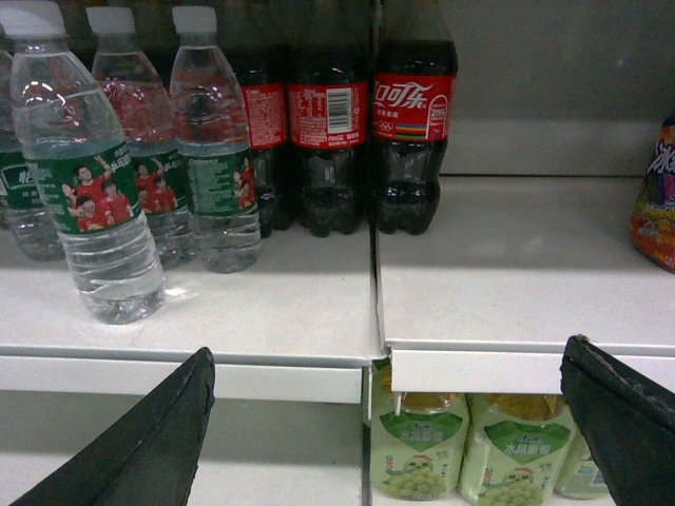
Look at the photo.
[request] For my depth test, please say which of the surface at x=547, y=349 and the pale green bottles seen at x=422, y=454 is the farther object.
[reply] the pale green bottles seen at x=422, y=454
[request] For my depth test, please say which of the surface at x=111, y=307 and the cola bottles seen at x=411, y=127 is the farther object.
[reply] the cola bottles seen at x=411, y=127
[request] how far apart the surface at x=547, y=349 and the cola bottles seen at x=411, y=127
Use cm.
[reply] about 22.7 cm
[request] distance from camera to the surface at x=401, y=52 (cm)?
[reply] about 37.5 cm
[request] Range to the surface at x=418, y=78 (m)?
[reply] about 0.373 m
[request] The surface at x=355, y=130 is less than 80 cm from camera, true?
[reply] yes
